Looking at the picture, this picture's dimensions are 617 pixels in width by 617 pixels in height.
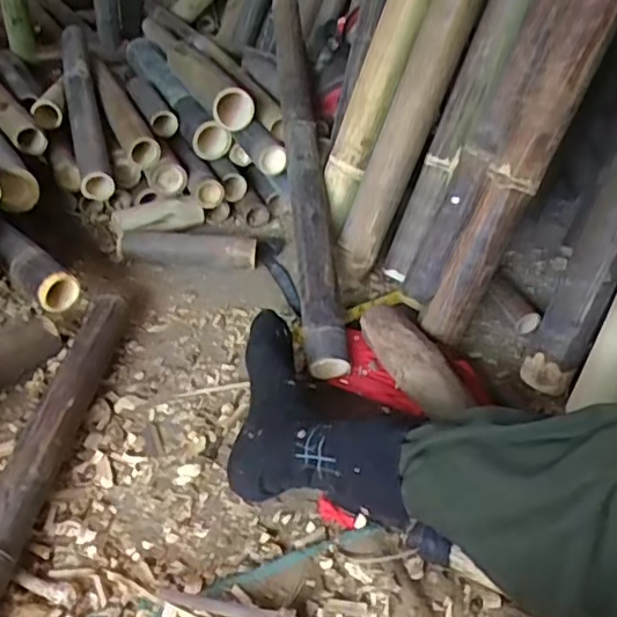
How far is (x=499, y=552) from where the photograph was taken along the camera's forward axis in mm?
547

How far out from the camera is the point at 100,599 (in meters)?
0.634

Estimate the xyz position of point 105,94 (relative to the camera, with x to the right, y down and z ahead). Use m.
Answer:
(-0.398, -0.421, 1.292)

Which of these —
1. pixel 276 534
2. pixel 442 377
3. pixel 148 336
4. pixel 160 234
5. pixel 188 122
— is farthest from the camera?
pixel 188 122

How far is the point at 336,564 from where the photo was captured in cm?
66.7

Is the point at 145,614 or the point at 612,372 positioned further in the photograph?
the point at 612,372

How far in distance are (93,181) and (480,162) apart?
61.4cm

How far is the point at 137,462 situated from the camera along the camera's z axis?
77.2cm

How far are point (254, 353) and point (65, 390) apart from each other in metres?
0.224

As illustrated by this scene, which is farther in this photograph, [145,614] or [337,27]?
[337,27]

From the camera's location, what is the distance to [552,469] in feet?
1.783

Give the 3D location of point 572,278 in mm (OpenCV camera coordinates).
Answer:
(323, -37, 808)

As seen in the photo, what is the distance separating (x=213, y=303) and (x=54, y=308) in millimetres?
230

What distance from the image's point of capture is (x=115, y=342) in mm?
903

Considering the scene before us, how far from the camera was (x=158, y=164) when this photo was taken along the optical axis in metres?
1.134

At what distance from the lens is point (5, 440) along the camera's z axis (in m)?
0.791

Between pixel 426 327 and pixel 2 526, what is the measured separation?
0.542 m

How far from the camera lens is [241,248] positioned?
106.4 cm

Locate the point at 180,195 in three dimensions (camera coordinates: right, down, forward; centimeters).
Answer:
(-22.6, -19.9, 115.8)

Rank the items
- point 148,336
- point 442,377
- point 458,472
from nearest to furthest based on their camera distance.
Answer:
point 458,472
point 442,377
point 148,336

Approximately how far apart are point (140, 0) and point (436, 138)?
1.209 m

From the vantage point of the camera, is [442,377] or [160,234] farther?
[160,234]

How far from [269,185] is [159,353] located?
0.429m
